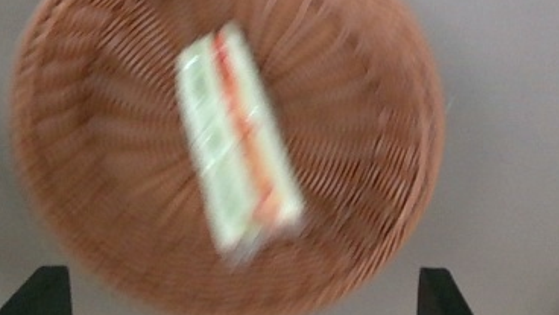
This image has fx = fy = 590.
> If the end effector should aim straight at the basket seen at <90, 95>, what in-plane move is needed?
13.6 centimetres left, 0.1 centimetres up
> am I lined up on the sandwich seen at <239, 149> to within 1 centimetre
No
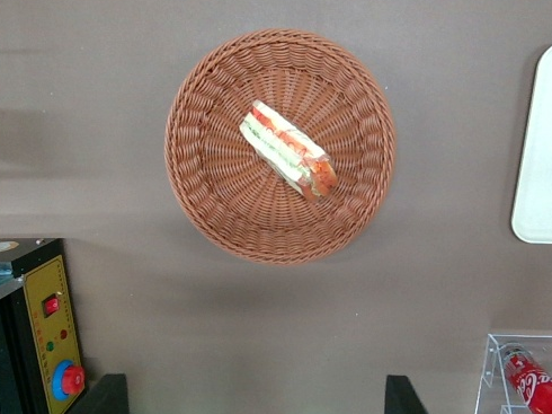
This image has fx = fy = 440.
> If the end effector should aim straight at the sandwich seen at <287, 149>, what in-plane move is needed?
0.9 centimetres right, 10.0 centimetres up
